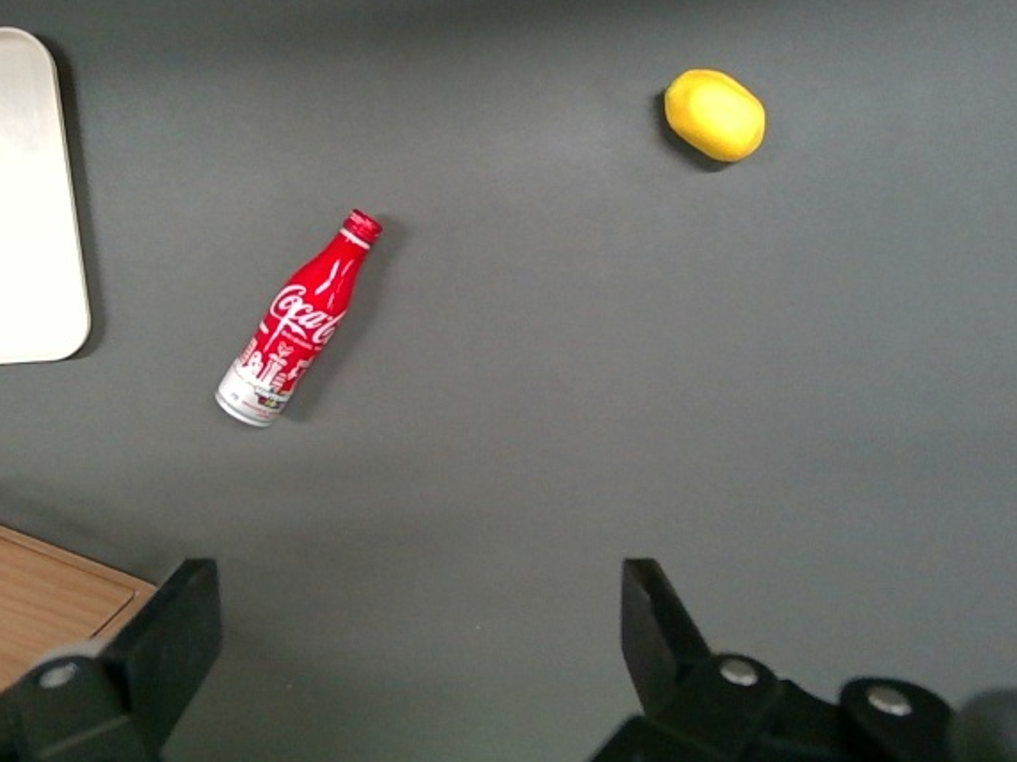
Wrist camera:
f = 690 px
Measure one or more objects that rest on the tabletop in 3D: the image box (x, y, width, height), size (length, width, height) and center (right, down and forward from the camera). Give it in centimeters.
yellow lemon: [665, 69, 101, 93], [7.9, 5.4, 3.9], [15.5, -20.3, 52.8] cm
red coca-cola bottle: [215, 210, 167, 216], [19.4, 5.2, 3.6], [-16.3, -4.8, 53.9] cm

